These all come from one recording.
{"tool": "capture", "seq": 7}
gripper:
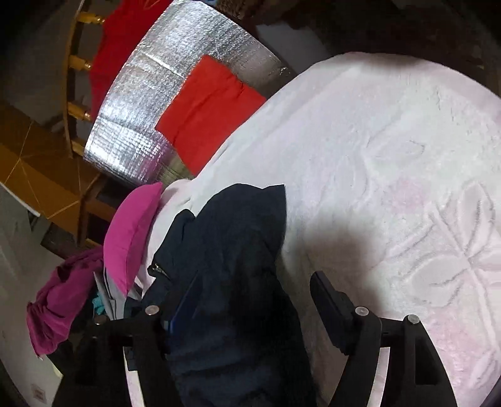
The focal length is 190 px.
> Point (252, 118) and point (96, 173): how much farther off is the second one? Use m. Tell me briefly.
Point (96, 173) is farther by 0.336 m.
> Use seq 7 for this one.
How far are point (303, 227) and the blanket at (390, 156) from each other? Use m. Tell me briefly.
About 0.120 m.
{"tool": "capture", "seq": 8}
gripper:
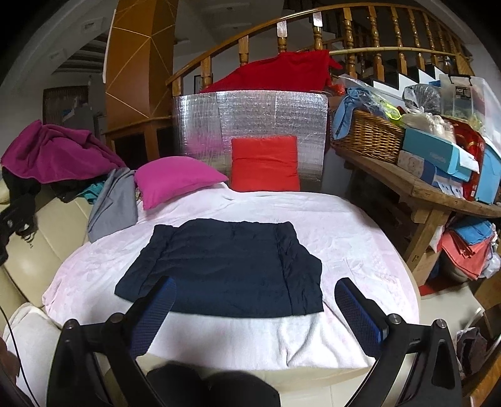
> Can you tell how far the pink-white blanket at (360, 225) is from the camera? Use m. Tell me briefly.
Close to 0.697 m.
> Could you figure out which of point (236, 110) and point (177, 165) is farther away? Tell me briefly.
That's point (236, 110).
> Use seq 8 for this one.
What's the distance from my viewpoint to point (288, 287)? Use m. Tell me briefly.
Approximately 0.381 m.
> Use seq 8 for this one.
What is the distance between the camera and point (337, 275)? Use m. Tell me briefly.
0.481 m.
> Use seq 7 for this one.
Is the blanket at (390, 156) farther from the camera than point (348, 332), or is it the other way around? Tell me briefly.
Probably the blanket at (390, 156).
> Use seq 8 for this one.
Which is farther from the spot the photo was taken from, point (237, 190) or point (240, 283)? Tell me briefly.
Point (237, 190) sits farther back.
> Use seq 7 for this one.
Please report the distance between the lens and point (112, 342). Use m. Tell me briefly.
0.052 m from the camera.
